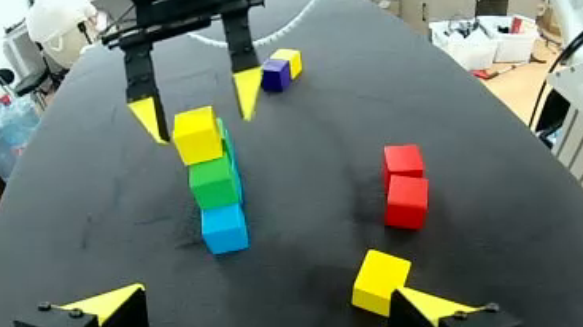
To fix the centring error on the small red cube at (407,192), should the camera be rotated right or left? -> right
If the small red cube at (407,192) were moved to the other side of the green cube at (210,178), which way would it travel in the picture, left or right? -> left
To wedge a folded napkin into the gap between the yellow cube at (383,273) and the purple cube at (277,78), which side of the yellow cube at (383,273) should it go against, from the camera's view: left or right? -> left
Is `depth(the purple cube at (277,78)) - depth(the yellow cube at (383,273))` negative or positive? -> positive
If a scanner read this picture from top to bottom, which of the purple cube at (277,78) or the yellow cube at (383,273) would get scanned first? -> the purple cube
